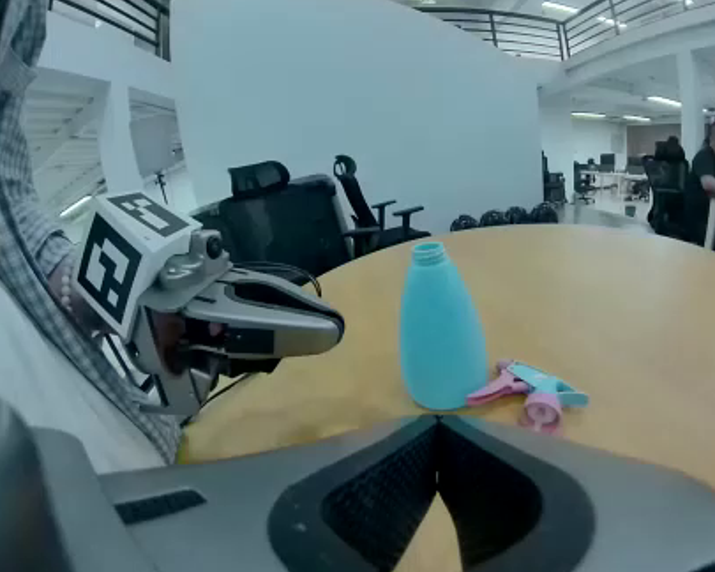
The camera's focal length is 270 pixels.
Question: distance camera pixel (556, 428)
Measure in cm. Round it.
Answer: ~16 cm.

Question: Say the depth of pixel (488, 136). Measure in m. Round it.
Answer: ~2.46 m.

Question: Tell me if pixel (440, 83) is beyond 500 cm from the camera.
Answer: No.

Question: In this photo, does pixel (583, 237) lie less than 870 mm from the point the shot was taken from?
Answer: Yes.

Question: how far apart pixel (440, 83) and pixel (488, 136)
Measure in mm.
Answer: ~773 mm.

